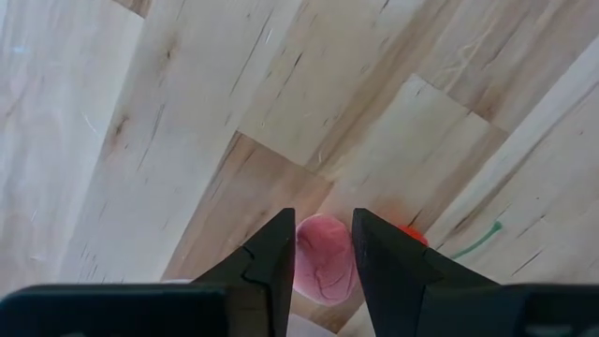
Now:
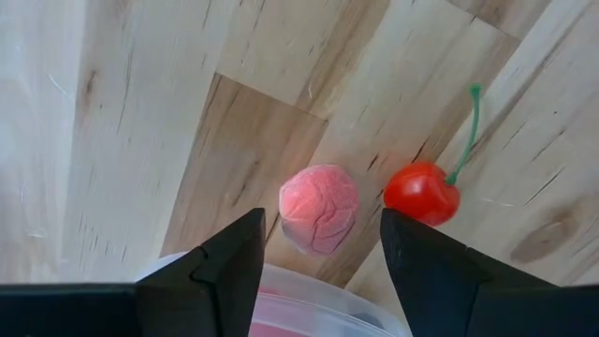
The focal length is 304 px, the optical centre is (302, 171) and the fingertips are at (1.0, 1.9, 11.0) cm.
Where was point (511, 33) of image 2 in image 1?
[501, 127]
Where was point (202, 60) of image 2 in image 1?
[226, 118]
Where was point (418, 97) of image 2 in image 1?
[417, 172]
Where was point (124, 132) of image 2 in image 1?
[143, 172]
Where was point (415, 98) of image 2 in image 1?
[413, 172]
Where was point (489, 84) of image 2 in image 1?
[480, 168]
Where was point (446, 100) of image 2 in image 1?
[442, 177]
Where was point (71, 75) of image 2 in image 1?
[105, 118]
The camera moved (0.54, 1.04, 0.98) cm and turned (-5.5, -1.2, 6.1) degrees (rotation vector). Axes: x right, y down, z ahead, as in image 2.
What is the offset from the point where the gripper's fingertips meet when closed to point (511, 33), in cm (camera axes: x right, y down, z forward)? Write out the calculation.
Same point in image 1: (501, 127)
Lens distortion: small
Without the rotation = (501, 127) rotated by (5.5, 1.2, -6.1) degrees = (507, 74)
Parallax in y = 74 − 33 = 41 px
Pixels from centre = 74 − 171 = -97 px
Depth = (focal length × move down − pixels from centre × move ahead) ÷ parallax = (304 × 1.04 − (-97) × 0.98) ÷ 41 = (316.16 − (-95.06)) ÷ 41 = 411.22 ÷ 41 = 10.0 cm
Right of the camera = (x − centre x) × depth ÷ focal length = (511 − 302) × 10.0 ÷ 304 = 6.9 cm
Down from the camera = (y − centre y) × depth ÷ focal length = (33 − 171) × 10.0 ÷ 304 = -4.5 cm
Offset = (right, down, depth) − fingertips = (6.9, -4.5, 10.0) − (1.0, 1.9, 11.0) = (5.9, -6.4, -1.0) cm
Would the fingertips close on that exact spot? no
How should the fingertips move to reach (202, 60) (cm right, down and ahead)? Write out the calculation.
Same point in image 1: (226, 118)
Lens distortion: small
Without the rotation = (226, 118) rotated by (5.5, 1.2, -6.1) degrees = (224, 96)
Parallax in y = 96 − 60 = 36 px
Pixels from centre = 96 − 171 = -75 px
Depth = (focal length × move down − pixels from centre × move ahead) ÷ parallax = (304 × 1.04 − (-75) × 0.98) ÷ 36 = (316.16 − (-73.5)) ÷ 36 = 389.66 ÷ 36 = 10.8 cm
Right of the camera = (x − centre x) × depth ÷ focal length = (202 − 302) × 10.8 ÷ 304 = -3.6 cm
Down from the camera = (y − centre y) × depth ÷ focal length = (60 − 171) × 10.8 ÷ 304 = -3.9 cm
Offset = (right, down, depth) − fingertips = (-3.6, -3.9, 10.8) − (1.0, 1.9, 11.0) = (-4.6, -5.8, -0.2) cm
Would the fingertips close on that exact spot? no
